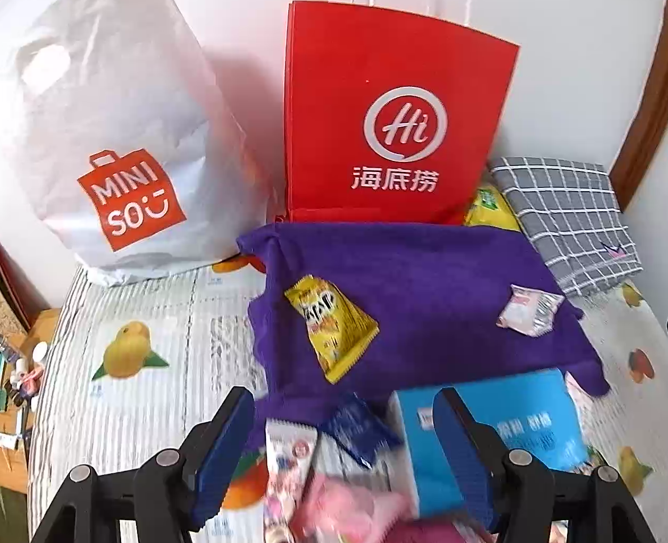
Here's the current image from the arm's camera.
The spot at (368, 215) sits 37 centimetres from the camera.
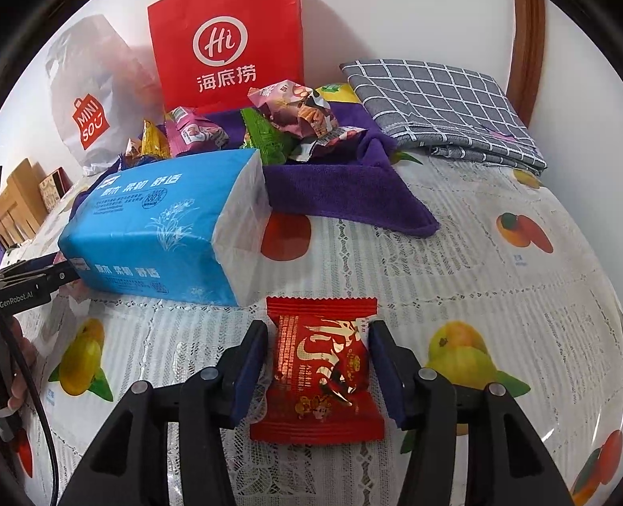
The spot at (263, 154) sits 20 centimetres from the camera.
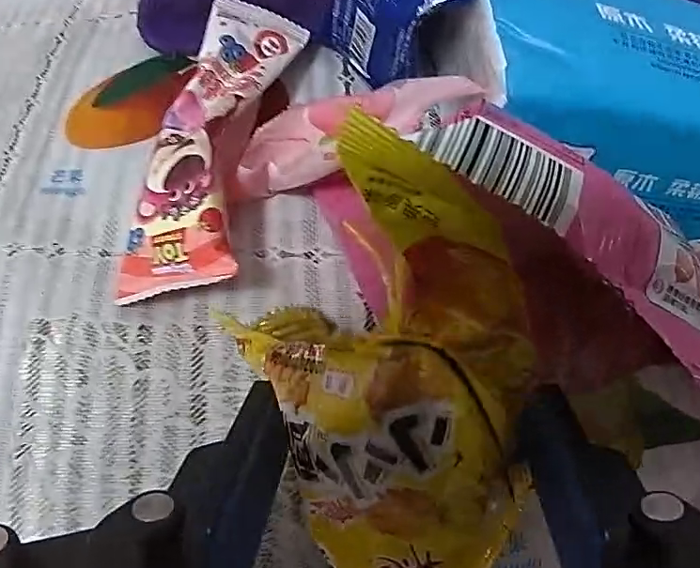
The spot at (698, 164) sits 16 centimetres from the camera.
